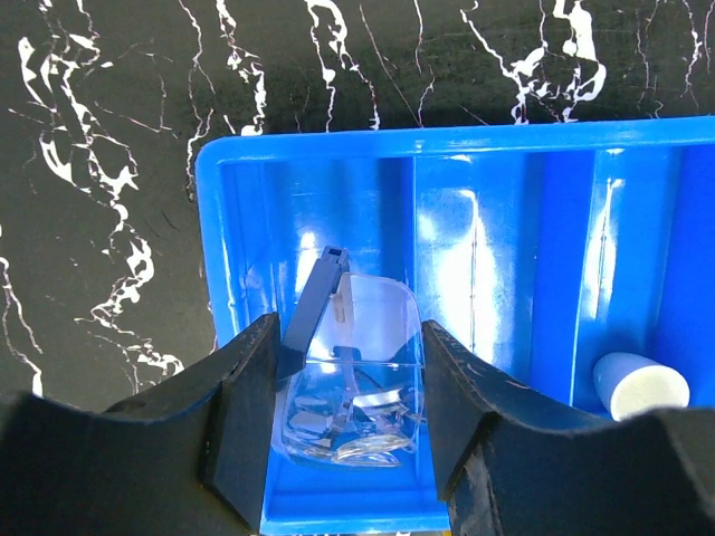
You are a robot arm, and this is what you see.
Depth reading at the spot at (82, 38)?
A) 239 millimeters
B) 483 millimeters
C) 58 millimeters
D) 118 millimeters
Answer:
A
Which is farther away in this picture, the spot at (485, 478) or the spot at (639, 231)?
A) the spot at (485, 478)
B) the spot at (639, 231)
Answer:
B
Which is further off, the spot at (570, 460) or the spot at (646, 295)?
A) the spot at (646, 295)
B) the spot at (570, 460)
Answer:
A
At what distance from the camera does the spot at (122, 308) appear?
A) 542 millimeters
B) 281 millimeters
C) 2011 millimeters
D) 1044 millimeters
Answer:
B
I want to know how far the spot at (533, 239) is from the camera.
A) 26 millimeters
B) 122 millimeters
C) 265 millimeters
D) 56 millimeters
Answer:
C
